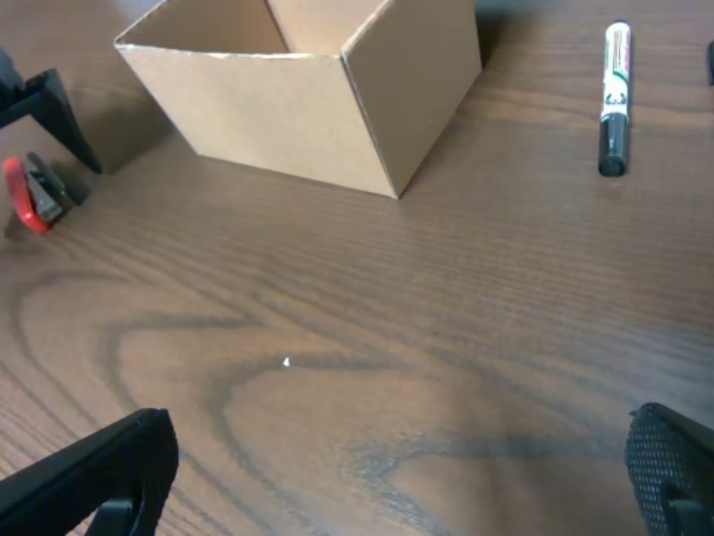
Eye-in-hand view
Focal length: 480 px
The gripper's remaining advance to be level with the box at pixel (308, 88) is 19.2 centimeters.
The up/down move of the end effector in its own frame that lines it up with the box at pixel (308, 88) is 5.1 centimeters up.
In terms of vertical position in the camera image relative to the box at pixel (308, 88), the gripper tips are further down.
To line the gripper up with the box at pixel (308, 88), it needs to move 4.6 centimeters left.
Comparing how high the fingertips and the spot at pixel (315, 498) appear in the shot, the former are higher.
